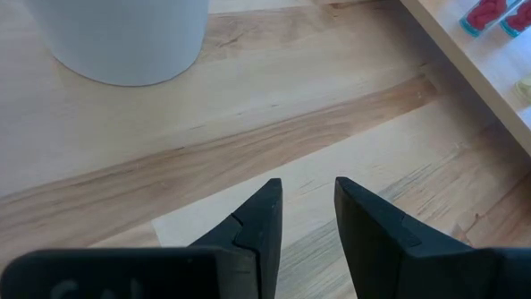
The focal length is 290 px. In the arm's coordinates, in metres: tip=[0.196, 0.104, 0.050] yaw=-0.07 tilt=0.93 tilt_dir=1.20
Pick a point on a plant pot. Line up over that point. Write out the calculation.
Plant pot: pixel (118, 21)
Spot straight below the gripper: (261, 225)
Offset right in the image ≈ -0.083 m
Offset up in the image ≈ 0.070 m
Image right, in the arm's axes = (cos(yaw), sin(yaw)) = (cos(-0.07), sin(-0.07)) = (0.998, -0.070)
Image up, in the arm's axes = (-sin(yaw), cos(yaw)) = (0.070, 0.998)
Move = offset right * image right + offset up * image up = -0.083 * (0.998, -0.070) + 0.070 * (0.070, 0.998) = (-0.078, 0.076) m
Goal = tip + move = (0.196, 0.104) + (-0.078, 0.076) = (0.118, 0.180) m
Length of the move = sqrt((-0.078)^2 + 0.076^2) = 0.109 m
Lined up to begin with (within 0.02 m)? 0.109 >= 0.02, so no
